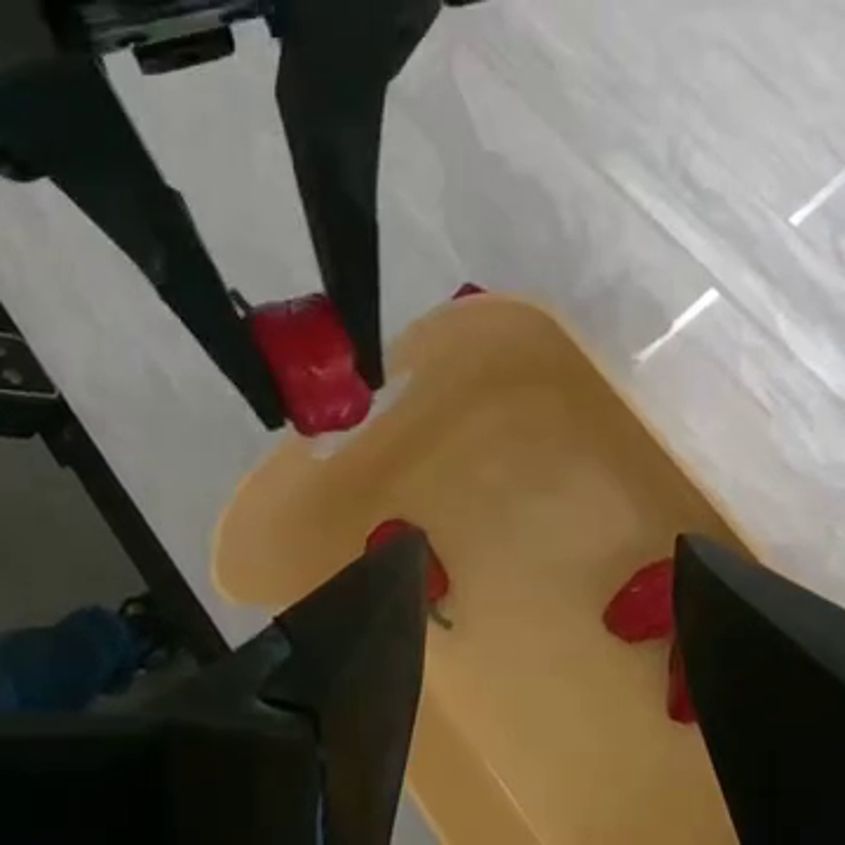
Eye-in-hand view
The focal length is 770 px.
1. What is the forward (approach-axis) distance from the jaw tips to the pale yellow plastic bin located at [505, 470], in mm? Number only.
192
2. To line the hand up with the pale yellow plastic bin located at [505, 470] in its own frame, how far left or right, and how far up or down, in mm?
1 to the left, 71 down
